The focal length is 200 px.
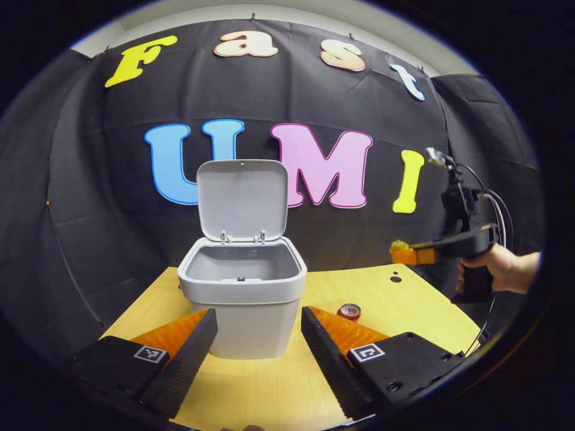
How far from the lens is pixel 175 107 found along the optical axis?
44.6 centimetres

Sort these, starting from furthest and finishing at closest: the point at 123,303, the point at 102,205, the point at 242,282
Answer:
the point at 123,303 > the point at 102,205 > the point at 242,282

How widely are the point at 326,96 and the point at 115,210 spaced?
3.004 feet

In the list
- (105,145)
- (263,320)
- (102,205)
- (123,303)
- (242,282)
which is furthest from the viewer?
(123,303)

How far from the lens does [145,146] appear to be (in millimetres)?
467

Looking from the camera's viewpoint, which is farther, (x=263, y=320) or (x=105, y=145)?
(x=105, y=145)

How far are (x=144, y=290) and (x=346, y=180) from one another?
3.398ft

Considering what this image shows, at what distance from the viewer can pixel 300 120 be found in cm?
53.9

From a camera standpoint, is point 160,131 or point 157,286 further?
point 157,286

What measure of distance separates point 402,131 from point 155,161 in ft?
2.979

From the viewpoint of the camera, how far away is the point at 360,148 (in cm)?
59.4

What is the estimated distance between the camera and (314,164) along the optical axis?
59.3 centimetres

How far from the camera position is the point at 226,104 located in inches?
19.01

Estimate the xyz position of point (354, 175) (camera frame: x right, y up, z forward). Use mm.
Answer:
(235, 156, 626)

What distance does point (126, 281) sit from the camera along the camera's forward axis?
0.620 m

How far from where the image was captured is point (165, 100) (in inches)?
16.78

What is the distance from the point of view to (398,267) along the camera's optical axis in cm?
82.7

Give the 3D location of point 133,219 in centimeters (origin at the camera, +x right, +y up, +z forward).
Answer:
(-58.5, -1.3, 55.9)

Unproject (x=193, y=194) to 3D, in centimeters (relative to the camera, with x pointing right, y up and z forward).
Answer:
(-29.9, 8.1, 56.1)

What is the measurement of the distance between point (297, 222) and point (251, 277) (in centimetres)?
28.1

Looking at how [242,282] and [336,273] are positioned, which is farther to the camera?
[336,273]

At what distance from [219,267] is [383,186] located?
64.3 cm

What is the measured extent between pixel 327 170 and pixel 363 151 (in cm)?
16.1
